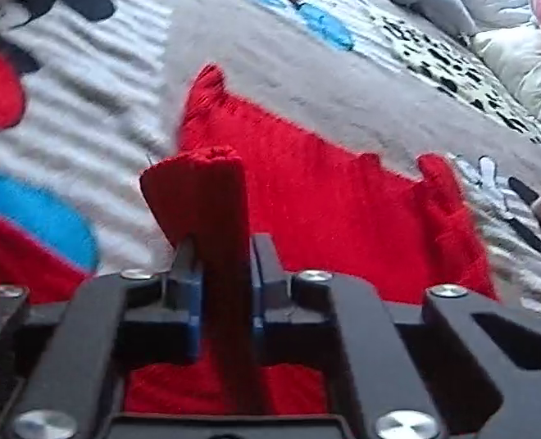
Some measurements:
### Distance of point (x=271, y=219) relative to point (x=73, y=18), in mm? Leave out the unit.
196

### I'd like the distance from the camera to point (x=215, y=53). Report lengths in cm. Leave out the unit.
47.4

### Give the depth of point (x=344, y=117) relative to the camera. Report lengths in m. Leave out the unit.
0.521

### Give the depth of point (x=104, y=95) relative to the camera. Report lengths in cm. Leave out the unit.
34.1

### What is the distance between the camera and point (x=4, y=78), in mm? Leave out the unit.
304

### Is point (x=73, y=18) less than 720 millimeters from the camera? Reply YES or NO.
YES

